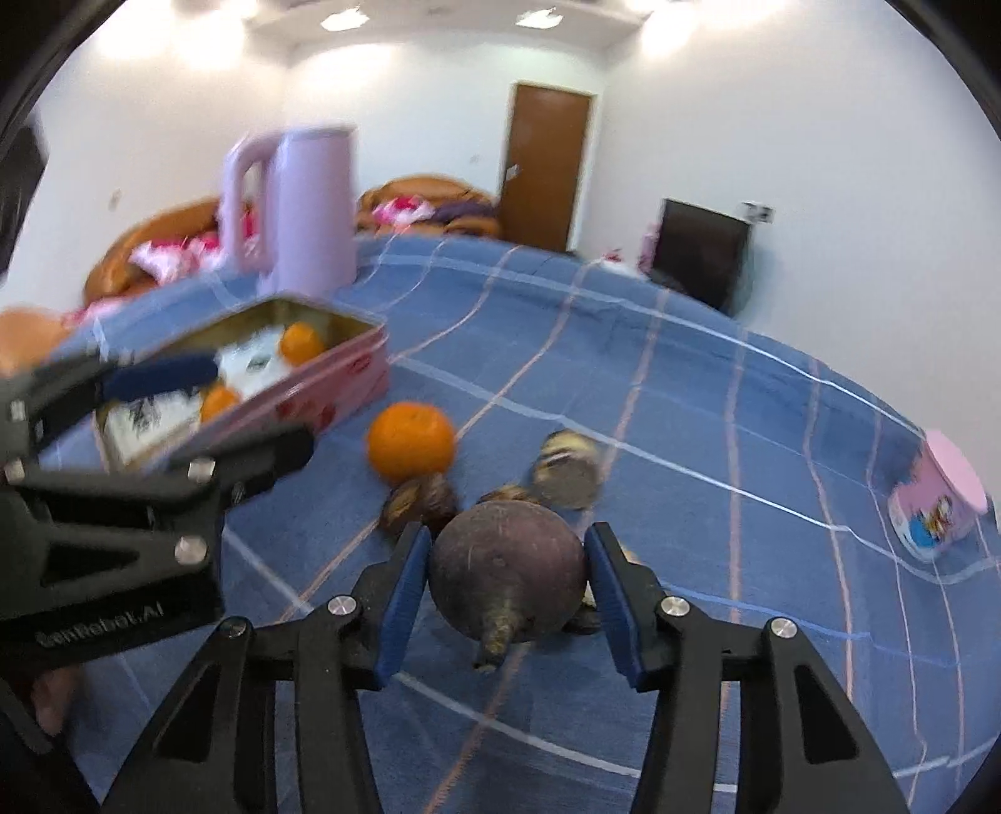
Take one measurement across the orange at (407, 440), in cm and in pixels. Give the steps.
Actual size ≈ 4.5 cm
Edges: (368, 451), (453, 428)
Size in pixels = √((453 - 368)² + (451 - 428)²) = 88 px
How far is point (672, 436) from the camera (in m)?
0.258
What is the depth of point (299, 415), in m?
0.194
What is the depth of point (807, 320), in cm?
98.7
